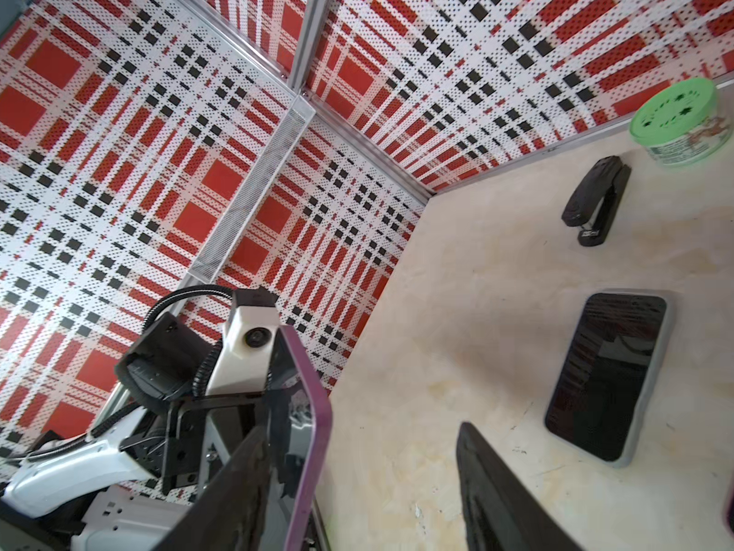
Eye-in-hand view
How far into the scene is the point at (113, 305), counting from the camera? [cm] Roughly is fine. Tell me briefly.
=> Measured from the camera, the point at (113, 305) is 66cm away.
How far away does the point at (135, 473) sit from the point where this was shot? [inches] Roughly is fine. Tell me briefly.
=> The distance between the lens and the point at (135, 473) is 13in.
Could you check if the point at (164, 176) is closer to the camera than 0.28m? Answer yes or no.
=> no
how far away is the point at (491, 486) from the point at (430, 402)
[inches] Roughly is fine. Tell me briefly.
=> The straight-line distance between the point at (430, 402) and the point at (491, 486) is 17in.
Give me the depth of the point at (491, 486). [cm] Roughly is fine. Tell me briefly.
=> The z-distance from the camera to the point at (491, 486) is 7cm.
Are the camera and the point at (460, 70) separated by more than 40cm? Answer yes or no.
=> yes
